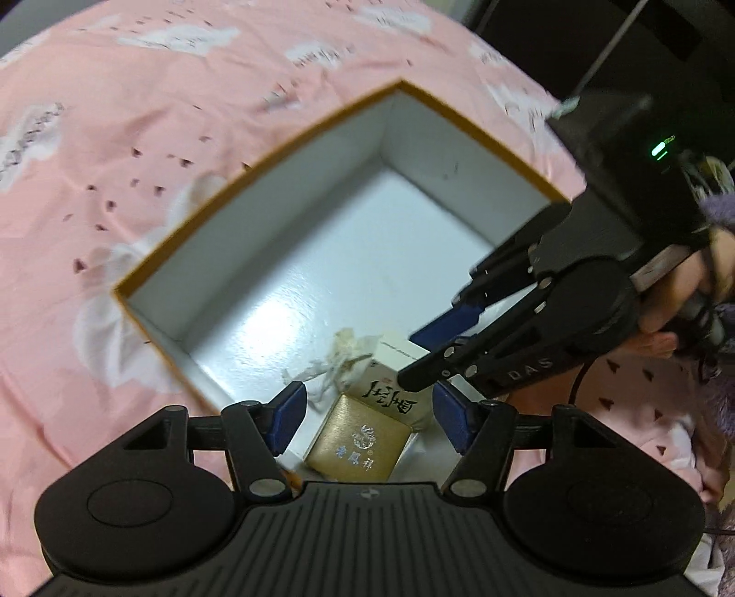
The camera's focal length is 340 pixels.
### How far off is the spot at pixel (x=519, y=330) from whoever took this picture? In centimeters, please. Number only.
13.8

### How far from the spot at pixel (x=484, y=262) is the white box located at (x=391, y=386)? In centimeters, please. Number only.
9.9

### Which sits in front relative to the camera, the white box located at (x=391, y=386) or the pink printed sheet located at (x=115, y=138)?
white box

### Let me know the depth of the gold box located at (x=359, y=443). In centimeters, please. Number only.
22.0

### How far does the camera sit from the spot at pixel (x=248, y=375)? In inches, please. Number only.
10.0

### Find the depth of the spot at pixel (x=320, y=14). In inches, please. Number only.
23.0

